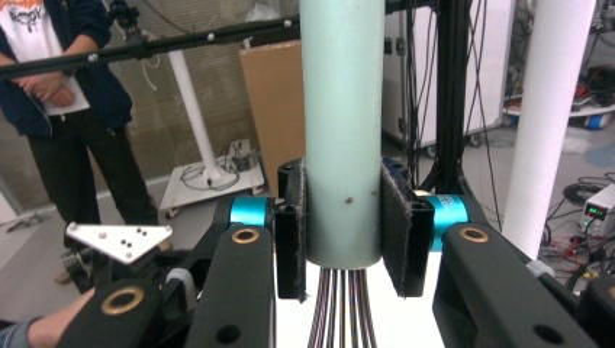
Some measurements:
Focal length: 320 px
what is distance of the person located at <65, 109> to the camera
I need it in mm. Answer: 1241 mm, roughly.
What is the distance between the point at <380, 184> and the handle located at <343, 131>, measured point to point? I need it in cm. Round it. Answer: Best guess: 2 cm.
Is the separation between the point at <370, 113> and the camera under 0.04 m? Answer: no
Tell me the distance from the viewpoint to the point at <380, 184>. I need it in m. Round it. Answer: Depth: 0.09 m.
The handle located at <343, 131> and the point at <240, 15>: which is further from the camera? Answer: It's the point at <240, 15>.
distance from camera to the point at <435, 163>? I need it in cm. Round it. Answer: The camera is 138 cm from the point at <435, 163>.
